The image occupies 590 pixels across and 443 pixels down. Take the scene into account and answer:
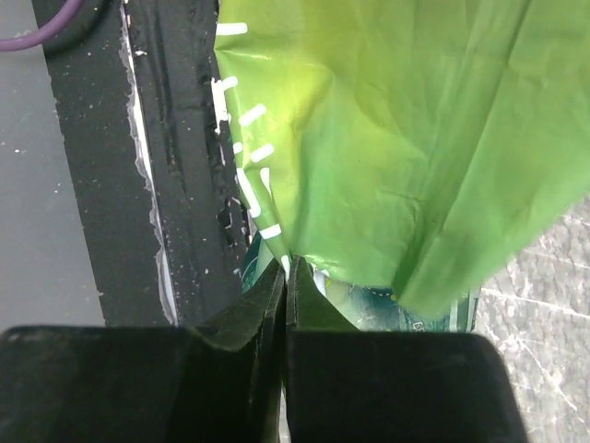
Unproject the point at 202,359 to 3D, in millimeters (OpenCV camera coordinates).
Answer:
(-11, 15, 39)

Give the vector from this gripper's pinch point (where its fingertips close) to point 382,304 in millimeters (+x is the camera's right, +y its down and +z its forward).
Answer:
(42, 20, 17)

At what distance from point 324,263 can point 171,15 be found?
207 millimetres

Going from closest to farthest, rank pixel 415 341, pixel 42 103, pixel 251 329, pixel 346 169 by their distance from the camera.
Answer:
pixel 415 341, pixel 251 329, pixel 346 169, pixel 42 103

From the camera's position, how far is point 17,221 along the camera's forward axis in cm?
25.7

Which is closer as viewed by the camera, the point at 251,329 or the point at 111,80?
the point at 251,329

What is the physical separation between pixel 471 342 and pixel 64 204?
292 millimetres

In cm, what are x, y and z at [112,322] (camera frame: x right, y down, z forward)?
(-14.3, 7.8, 27.3)

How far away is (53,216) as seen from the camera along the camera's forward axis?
25.8 centimetres

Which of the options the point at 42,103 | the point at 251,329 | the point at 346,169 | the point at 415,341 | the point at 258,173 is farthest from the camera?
the point at 42,103

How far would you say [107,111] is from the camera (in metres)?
0.249

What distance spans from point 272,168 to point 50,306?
239 mm

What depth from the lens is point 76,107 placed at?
0.248m

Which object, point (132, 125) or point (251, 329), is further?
point (132, 125)

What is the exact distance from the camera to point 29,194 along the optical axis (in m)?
0.254

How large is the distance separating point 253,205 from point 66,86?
20.9 centimetres

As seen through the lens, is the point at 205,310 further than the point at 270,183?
Yes

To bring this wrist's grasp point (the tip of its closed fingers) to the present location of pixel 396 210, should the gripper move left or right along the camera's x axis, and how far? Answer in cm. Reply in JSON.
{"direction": "right", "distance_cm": 4.7}

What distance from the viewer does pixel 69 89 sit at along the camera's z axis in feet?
0.805

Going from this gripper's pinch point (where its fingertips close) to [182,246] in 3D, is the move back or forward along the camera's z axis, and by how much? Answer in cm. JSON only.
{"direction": "forward", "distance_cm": 12.1}

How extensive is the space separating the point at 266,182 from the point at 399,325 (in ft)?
0.308

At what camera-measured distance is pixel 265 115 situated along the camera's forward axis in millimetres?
130

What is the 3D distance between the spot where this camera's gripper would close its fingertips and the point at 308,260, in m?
0.008

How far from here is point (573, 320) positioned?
0.306m

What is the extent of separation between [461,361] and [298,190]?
11.4cm

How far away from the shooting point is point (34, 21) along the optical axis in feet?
0.779

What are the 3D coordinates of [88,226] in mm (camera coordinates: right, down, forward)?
(-154, 5, 261)
